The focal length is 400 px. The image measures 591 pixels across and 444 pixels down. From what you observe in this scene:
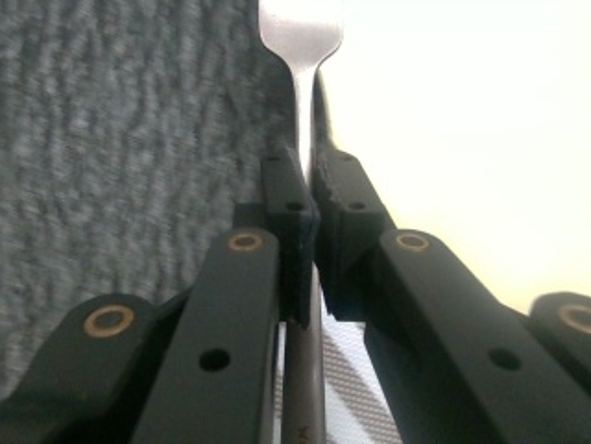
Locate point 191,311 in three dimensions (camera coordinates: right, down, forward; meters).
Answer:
(-0.016, 0.014, 0.062)

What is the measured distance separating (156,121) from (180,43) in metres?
0.029

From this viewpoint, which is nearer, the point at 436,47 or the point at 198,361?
the point at 198,361

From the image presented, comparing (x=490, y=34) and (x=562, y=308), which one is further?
(x=490, y=34)

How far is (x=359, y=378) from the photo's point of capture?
6.18 inches

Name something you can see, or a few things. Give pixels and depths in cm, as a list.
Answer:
- fork (301, 56): 13.0 cm

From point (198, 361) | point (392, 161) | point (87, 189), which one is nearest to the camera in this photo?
point (198, 361)

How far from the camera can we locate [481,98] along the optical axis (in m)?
0.183

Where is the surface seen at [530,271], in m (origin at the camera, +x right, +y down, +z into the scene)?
(0.103, 0.022, 0.180)

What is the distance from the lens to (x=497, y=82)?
0.186 metres

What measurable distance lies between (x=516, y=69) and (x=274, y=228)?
0.163 metres

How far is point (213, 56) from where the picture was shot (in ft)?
0.467

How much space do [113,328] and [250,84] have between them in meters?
0.106

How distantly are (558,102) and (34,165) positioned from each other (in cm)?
22.3

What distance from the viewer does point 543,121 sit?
18.9cm

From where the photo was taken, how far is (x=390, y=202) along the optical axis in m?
0.166

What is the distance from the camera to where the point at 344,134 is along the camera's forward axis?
0.164 m

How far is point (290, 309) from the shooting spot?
9.4 cm
